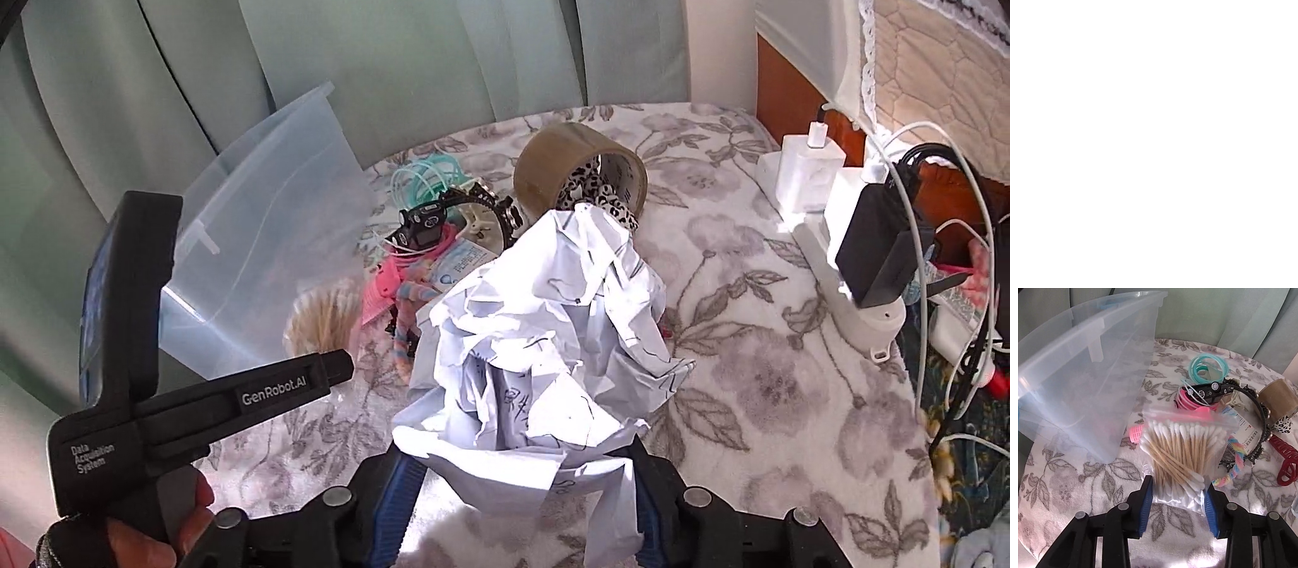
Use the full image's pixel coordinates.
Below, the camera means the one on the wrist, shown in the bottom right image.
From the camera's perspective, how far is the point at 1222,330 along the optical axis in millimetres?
279

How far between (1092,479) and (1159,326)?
1.213 ft

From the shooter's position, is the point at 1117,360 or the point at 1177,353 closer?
the point at 1117,360

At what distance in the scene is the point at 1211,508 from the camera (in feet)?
0.24

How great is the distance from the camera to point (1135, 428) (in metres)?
0.18

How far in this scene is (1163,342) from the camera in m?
0.35

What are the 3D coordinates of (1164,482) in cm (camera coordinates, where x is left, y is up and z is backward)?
(-0.4, -3.9, -9.9)

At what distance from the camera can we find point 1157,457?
0.11 meters

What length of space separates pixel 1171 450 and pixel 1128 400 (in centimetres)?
12.0

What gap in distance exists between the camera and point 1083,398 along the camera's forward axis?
89mm

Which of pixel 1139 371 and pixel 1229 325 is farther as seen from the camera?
pixel 1229 325

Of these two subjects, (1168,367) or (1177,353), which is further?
(1177,353)

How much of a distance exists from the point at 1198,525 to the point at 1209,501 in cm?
9.0

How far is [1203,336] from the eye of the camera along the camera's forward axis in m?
0.32

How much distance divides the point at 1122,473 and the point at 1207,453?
116mm

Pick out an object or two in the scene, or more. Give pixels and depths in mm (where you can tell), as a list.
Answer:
- black headband (1262, 419)
- clear plastic container (1077, 374)
- black toy car (1209, 392): 180 mm
- brown tape roll (1278, 400): 157 mm
- rainbow cord (1239, 462)

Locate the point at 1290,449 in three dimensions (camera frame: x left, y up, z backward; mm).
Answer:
(-197, -26, -147)

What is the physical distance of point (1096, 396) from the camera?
0.10m
